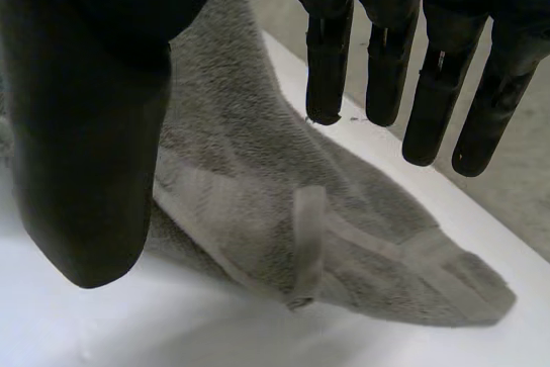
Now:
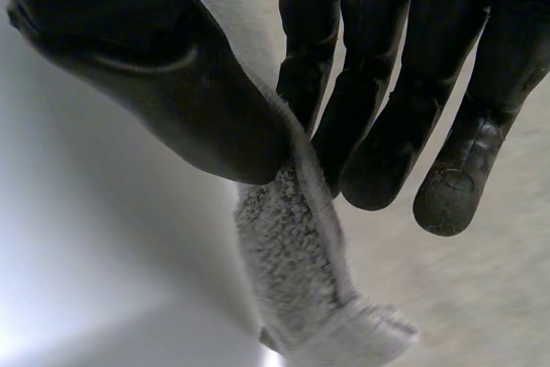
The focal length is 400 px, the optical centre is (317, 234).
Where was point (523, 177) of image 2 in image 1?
out of view
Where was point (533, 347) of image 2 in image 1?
out of view
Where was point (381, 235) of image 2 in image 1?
out of view
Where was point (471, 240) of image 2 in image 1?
out of view
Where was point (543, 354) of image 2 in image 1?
out of view
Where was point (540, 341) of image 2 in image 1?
out of view
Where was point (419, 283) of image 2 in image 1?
out of view
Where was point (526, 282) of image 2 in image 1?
out of view
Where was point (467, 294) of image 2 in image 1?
out of view
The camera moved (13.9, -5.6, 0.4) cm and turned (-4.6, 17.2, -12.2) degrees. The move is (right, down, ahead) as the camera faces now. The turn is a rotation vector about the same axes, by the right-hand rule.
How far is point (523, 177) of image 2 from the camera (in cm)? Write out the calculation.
In image 1: out of view, so can't triangulate
Depth ≈ 55.4 cm
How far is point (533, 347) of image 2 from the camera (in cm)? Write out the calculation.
In image 1: out of view, so can't triangulate
Depth ≈ 57.3 cm
